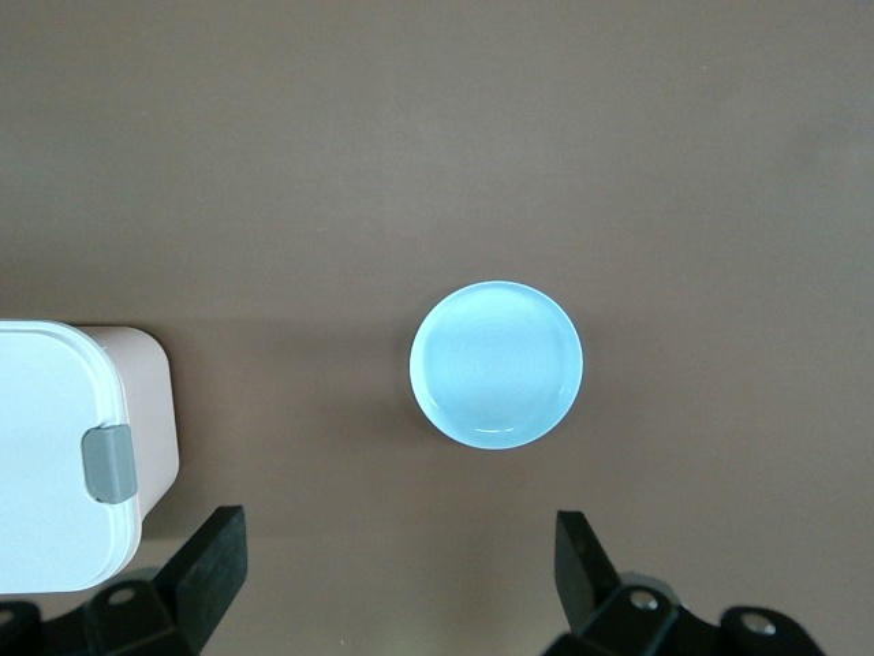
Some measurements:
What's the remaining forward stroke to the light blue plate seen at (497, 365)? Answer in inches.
16.1 in
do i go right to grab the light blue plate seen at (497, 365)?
Yes
